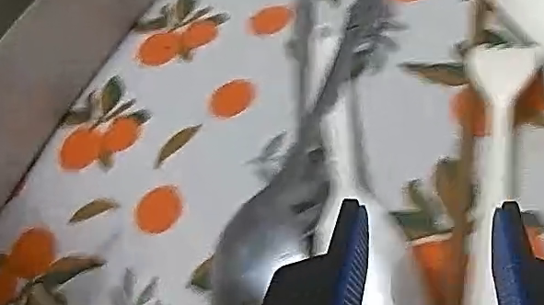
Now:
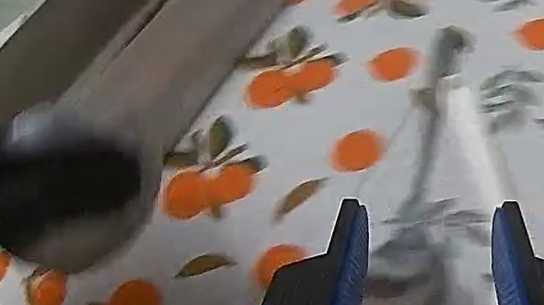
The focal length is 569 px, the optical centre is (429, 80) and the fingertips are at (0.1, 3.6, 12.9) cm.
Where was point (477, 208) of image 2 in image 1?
[335, 146]
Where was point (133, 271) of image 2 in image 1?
[32, 221]
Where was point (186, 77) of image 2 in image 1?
[83, 43]
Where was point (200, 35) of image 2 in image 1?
[96, 4]
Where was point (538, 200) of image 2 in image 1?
[388, 133]
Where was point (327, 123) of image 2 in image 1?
[206, 76]
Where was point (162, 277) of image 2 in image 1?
[56, 225]
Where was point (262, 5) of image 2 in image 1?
out of view
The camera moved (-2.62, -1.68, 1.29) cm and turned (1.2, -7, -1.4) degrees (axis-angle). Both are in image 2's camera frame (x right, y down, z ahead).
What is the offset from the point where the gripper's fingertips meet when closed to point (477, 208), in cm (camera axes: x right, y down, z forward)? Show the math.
Match in image 1: (335, 146)
Lens distortion: small
Without the rotation = (335, 146) rotated by (-1.2, 7, 1.4) degrees = (403, 156)
Shift in x = 403 - 477 = -74 px
Pixels from centre = 403 - 429 = -26 px
Depth = (focal length · move right - pixels from centre · move ahead) / shift = (569 · (-2.62) - (-26) · 1.29) / (-74) = (-1490.78 - (-33.54)) / (-74) = -1457.24 / (-74) = 19.7 cm
Right of the camera = (x - centre x) · depth / focal length = (477 - 429) · 19.7 / 569 = 1.7 cm
Down from the camera = (y - centre y) · depth / focal length = (208 - 80) · 19.7 / 569 = 4.4 cm
From the fingertips = (right, down, depth) - fingertips = (1.7, 4.4, 19.7) - (0.1, 3.6, 12.9) = (1.6, 0.8, 6.8) cm
Between the fingers? no
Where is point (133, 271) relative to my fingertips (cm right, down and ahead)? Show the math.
Match in image 1: (32, 221)
Lens distortion: large, but it mostly cancels out here
Without the rotation = (32, 221) rotated by (-1.2, 7, 1.4) degrees = (123, 215)
Shift in y = 215 - 271 = -56 px
Pixels from centre = 215 - 80 = 135 px
Depth = (focal length · move down - pixels from centre · move ahead) / shift = (569 · (-1.68) - 135 · 1.29) / (-56) = (-955.92 - 174.15) / (-56) = -1130.07 / (-56) = 20.2 cm
Right of the camera ≈ -12.2 cm
Down from the camera ≈ 7.9 cm
From the fingertips = (right, down, depth) - fingertips = (-12.2, 7.9, 20.2) - (0.1, 3.6, 12.9) = (-12.3, 4.3, 7.3) cm
Between the fingers? no
